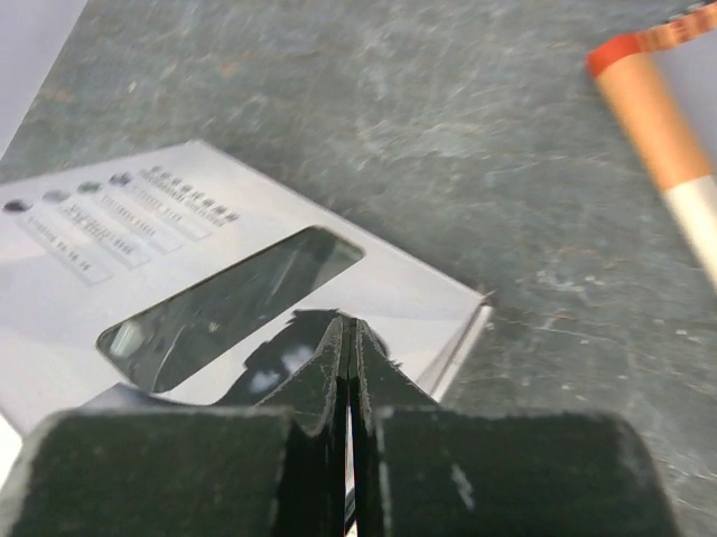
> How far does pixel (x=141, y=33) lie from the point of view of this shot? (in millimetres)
That's 491 mm.
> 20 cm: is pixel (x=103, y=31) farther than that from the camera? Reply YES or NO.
YES.
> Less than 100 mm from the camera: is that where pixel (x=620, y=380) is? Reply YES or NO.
NO.
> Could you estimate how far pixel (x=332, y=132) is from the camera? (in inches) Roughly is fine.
The depth is 15 in.
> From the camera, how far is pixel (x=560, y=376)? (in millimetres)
Somewhere near 292 mm.
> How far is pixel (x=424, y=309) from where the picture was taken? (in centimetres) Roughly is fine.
Somewhere near 24 cm.
